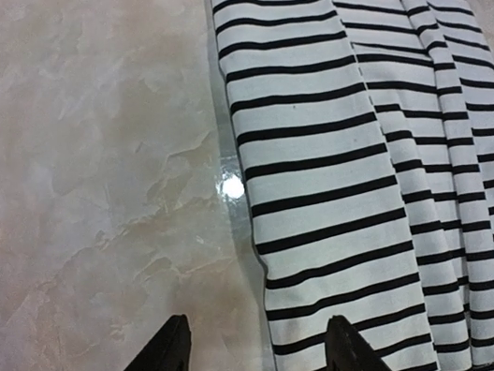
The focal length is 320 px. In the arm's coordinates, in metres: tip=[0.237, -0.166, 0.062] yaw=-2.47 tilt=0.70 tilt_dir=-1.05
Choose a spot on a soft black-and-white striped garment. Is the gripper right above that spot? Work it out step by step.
Soft black-and-white striped garment: at (383, 155)
Spot straight below the gripper: (243, 302)
Offset right in the picture ~ 0.075 m
Offset up in the picture ~ 0.076 m
Picture right, in the arm's axes = (cos(yaw), sin(yaw)) = (cos(-2.47), sin(-2.47)) = (-0.783, -0.622)
Picture up, in the arm's axes = (-sin(yaw), cos(yaw)) = (0.622, -0.783)
Move = offset right * picture right + offset up * picture up = 0.075 * (-0.783, -0.622) + 0.076 * (0.622, -0.783) = (-0.011, -0.106) m
New position = tip + move = (0.237, -0.166) + (-0.011, -0.106) = (0.226, -0.272) m
Distance to move = sqrt((-0.011)**2 + (-0.106)**2) = 0.107 m
Lined up (within 0.02 m)? 0.107 >= 0.02, so no
